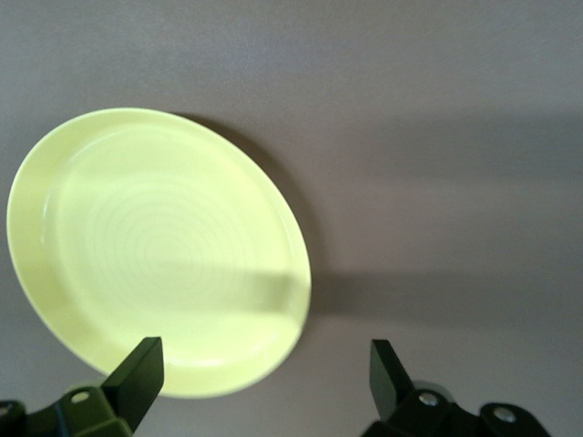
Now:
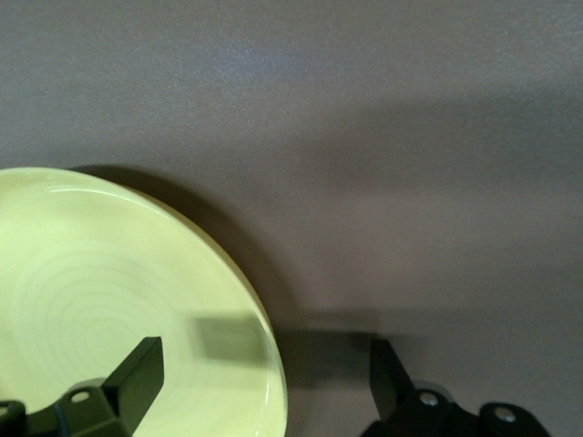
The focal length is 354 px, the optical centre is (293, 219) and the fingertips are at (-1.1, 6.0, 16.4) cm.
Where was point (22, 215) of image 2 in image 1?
[110, 147]
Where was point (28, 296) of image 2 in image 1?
[105, 211]
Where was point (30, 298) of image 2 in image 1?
[106, 212]
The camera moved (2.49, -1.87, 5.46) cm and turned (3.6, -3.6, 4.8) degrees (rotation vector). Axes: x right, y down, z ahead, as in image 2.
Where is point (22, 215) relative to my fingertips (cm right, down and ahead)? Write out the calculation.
Same point in image 1: (110, 147)
Lens distortion: small
Without the rotation = (110, 147) rotated by (-3.6, 3.6, -4.8) degrees = (135, 186)
Shift in x = 135 - 22 = 113 px
Pixels from centre = 135 - 293 = -158 px
Depth = (focal length * move right - pixels from centre * move ahead) / shift = (354 * 2.49 - (-158) * 5.46) / 113 = (881.46 - (-862.68)) / 113 = 1744.14 / 113 = 15.4 cm
Right of the camera: about -12.0 cm
Down from the camera: about -0.2 cm
From the fingertips = (right, down, depth) - fingertips = (-12.0, -0.2, 15.4) - (-1.1, 6.0, 16.4) = (-10.9, -6.2, -1.0) cm
Would closing now pinch that exact spot? no
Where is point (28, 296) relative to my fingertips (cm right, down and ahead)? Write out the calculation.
Same point in image 1: (105, 211)
Lens distortion: small
Without the rotation = (105, 211) rotated by (-3.6, 3.6, -4.8) degrees = (133, 248)
Shift in x = 133 - 28 = 105 px
Pixels from centre = 133 - 293 = -160 px
Depth = (focal length * move right - pixels from centre * move ahead) / shift = (354 * 2.49 - (-160) * 5.46) / 105 = (881.46 - (-873.6)) / 105 = 1755.06 / 105 = 16.7 cm
Right of the camera: about -12.7 cm
Down from the camera: about 3.7 cm
From the fingertips = (right, down, depth) - fingertips = (-12.7, 3.7, 16.7) - (-1.1, 6.0, 16.4) = (-11.6, -2.3, 0.3) cm
Would closing now pinch that exact spot? no
